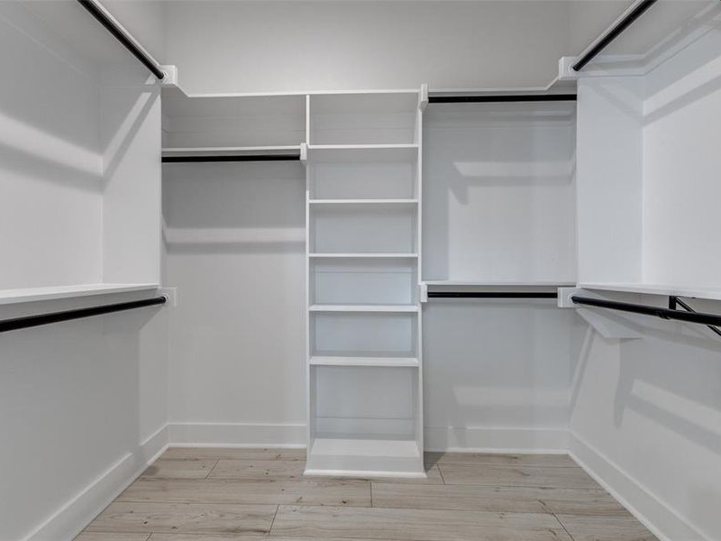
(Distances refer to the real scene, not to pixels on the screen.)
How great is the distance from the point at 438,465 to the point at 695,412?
1104 millimetres

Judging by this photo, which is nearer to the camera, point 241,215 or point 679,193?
point 679,193

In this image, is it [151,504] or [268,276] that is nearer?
[151,504]

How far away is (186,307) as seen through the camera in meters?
2.28

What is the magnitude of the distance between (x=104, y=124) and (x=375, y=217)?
132 cm

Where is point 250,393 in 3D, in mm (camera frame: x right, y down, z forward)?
(-604, 676, 2289)

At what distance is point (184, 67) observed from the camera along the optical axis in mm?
2248

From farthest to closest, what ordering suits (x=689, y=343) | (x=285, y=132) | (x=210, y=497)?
(x=285, y=132) → (x=210, y=497) → (x=689, y=343)

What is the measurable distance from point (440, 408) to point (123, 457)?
1.55 meters

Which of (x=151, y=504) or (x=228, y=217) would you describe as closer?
(x=151, y=504)

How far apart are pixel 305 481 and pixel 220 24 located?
237 centimetres

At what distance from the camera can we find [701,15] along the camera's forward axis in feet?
4.67

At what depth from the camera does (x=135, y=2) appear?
76.4 inches

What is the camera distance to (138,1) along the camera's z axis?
1964 mm

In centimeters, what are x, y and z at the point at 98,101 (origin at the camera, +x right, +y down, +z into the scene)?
(-109, -70, 170)

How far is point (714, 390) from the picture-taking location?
1.37 meters

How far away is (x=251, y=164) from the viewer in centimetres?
226

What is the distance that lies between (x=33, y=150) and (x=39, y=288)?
461 millimetres

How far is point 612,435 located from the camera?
190 cm

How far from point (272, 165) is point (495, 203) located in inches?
47.6

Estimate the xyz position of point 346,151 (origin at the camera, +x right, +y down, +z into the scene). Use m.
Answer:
(-0.07, -0.57, 2.03)

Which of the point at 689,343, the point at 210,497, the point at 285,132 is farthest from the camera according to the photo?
the point at 285,132

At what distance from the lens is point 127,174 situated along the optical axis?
5.58 ft
